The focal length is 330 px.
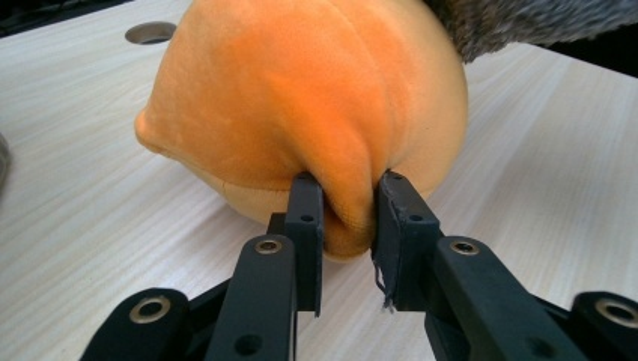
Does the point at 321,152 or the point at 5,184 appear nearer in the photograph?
the point at 321,152

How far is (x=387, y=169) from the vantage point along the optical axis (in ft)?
0.33

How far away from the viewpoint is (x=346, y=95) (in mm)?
84

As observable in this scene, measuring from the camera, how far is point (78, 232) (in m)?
0.17

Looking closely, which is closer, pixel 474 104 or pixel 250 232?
pixel 250 232

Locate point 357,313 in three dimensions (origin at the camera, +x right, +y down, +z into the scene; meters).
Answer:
(0.017, 0.060, 0.147)

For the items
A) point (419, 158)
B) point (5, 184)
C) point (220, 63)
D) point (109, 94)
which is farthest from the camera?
point (109, 94)

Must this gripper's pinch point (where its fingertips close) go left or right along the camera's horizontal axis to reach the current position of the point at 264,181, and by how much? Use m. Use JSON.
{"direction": "left", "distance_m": 0.027}

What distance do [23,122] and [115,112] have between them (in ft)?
0.19

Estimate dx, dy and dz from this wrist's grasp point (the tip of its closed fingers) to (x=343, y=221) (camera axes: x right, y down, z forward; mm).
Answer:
(-2, 4, -19)

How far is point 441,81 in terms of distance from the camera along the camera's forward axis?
10.5 centimetres

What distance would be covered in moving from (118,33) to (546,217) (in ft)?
1.26

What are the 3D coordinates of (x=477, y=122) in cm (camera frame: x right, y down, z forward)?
(11.9, -4.4, 24.4)

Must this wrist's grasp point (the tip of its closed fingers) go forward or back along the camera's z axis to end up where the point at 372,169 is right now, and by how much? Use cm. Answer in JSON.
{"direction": "back", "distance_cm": 2.0}

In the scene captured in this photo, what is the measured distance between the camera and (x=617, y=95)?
0.28 metres

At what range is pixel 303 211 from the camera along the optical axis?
7.9cm

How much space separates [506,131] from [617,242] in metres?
0.10

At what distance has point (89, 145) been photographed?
0.21 m

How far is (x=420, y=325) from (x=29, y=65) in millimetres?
350

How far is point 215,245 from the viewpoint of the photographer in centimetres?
16.6

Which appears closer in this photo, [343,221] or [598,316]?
[598,316]

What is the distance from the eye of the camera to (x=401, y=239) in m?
0.07

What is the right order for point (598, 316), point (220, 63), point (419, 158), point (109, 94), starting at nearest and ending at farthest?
1. point (598, 316)
2. point (220, 63)
3. point (419, 158)
4. point (109, 94)

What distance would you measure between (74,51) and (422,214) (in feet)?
1.12

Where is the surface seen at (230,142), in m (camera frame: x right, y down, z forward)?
(-0.026, -0.011, 0.095)

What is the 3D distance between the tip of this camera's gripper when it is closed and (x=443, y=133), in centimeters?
4.2

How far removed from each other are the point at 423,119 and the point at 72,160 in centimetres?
21.0
